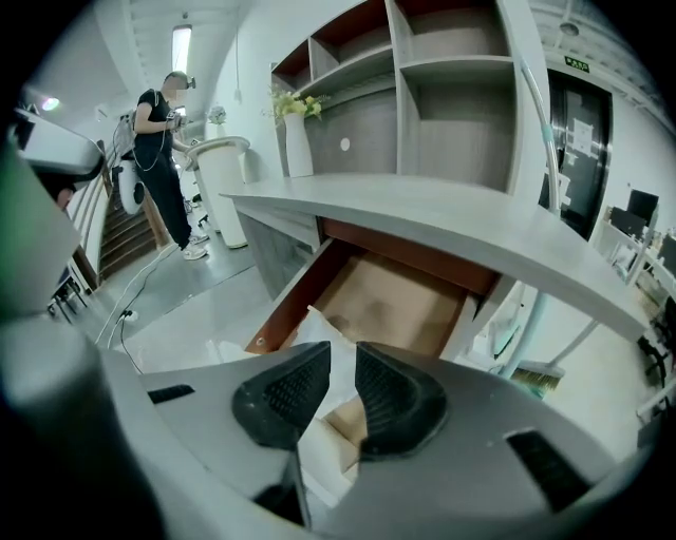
**Question:** How much distance lies between pixel (x=198, y=256) and the desk drawer at pixel (x=298, y=297), point to point, in mm? No need to be exact. Answer in JSON.
**Answer:** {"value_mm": 1447}

**Question:** Please identify which of the grey desktop at pixel (x=423, y=216) and the desk drawer at pixel (x=298, y=297) is nearest the camera. Answer in JSON.
**Answer:** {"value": "grey desktop"}

**Question:** So how far away from us is the white crumpled paper at pixel (x=314, y=325) in this picture, in mm? No need to be exact. Answer in JSON.
**Answer:** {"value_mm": 196}

